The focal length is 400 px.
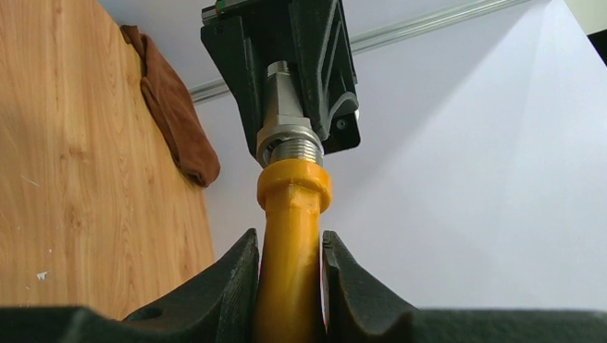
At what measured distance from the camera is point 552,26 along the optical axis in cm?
91.8

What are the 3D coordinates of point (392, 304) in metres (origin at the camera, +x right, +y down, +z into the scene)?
(0.018, 0.027, 0.078)

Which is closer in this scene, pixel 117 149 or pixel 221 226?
pixel 117 149

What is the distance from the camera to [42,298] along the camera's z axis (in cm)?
35.6

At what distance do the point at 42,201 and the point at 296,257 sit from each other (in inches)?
14.94

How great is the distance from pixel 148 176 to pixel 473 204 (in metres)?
0.621

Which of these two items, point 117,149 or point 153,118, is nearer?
point 117,149

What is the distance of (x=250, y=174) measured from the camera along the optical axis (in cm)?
90.4

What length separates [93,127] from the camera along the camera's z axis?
53.7cm

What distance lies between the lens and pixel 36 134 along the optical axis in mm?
421

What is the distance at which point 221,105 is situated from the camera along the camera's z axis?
0.977 meters

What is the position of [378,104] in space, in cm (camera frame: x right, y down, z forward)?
(17.3, -15.4, 91.4)

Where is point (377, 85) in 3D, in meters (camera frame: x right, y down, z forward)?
(0.173, -0.199, 0.930)

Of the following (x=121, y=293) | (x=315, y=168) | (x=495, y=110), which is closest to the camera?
(x=315, y=168)

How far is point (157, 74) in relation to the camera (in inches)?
30.48

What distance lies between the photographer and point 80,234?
0.438 meters

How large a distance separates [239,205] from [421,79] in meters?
0.507

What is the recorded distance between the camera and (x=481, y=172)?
32.42 inches

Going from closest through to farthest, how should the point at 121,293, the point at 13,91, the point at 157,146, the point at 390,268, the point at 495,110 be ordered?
1. the point at 13,91
2. the point at 121,293
3. the point at 157,146
4. the point at 390,268
5. the point at 495,110

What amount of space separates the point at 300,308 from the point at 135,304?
462 mm

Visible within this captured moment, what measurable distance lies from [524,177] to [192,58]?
0.747 meters

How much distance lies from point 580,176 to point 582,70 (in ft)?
0.823

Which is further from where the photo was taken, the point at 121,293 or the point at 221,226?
the point at 221,226
